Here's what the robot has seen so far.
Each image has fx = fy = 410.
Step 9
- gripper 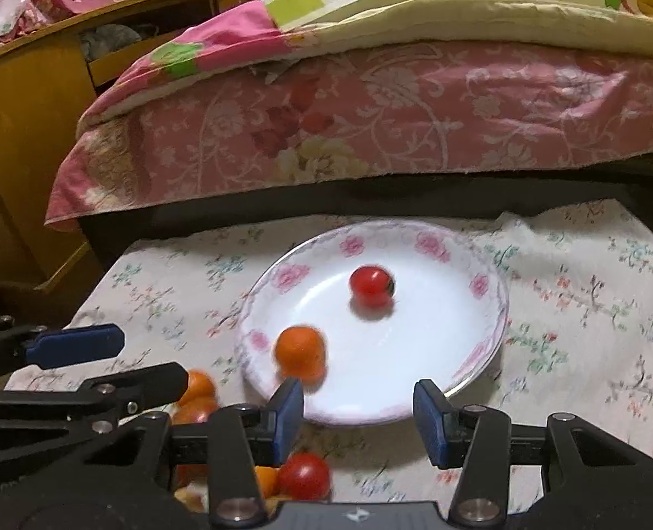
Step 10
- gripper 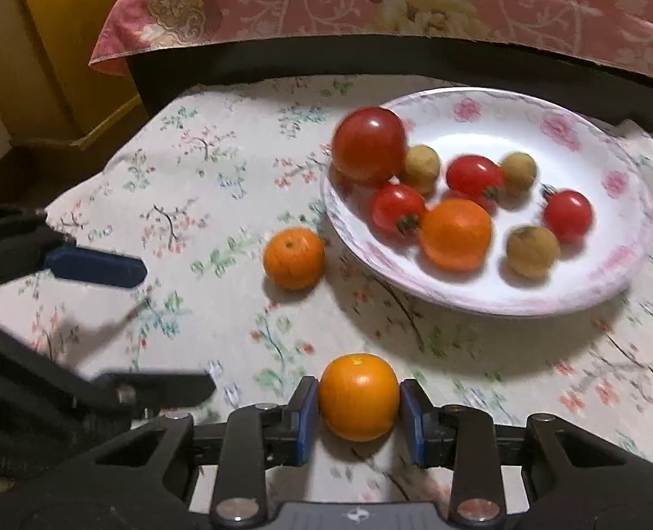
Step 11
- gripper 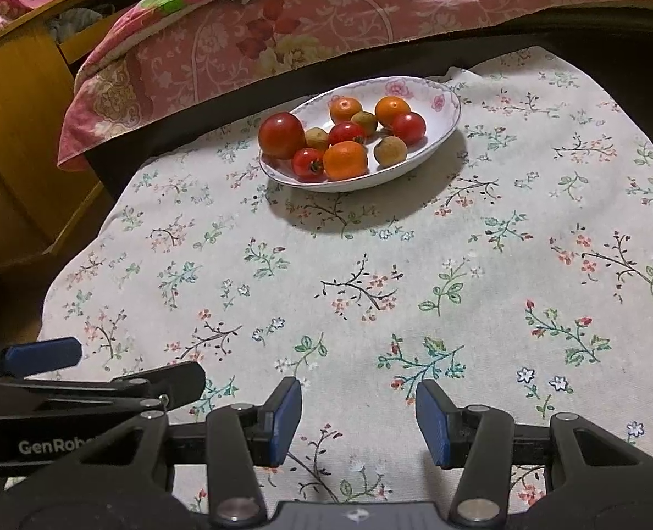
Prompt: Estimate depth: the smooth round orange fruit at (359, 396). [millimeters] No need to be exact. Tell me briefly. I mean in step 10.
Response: 129 mm or so.

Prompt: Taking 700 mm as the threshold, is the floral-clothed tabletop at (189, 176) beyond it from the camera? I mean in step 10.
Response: No

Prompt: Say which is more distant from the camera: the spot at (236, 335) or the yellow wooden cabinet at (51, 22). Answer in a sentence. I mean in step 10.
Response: That would be the yellow wooden cabinet at (51, 22).

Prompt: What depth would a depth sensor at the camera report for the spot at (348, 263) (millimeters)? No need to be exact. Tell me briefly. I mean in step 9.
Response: Approximately 339 mm.

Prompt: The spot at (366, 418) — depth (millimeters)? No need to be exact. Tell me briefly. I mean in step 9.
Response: 200 mm or so.

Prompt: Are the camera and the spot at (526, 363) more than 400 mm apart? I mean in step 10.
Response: No

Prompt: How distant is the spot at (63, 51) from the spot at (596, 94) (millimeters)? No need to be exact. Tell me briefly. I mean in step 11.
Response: Approximately 1152 mm.

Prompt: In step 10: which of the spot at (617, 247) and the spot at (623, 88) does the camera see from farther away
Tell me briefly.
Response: Looks like the spot at (623, 88).

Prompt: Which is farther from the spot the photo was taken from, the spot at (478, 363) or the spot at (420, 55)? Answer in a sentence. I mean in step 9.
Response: I'd go with the spot at (420, 55).

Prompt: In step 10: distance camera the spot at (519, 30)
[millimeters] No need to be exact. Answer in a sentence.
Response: Its depth is about 245 mm.

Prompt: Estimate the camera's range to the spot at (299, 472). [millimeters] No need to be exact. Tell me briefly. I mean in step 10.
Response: Somewhere near 156 mm.

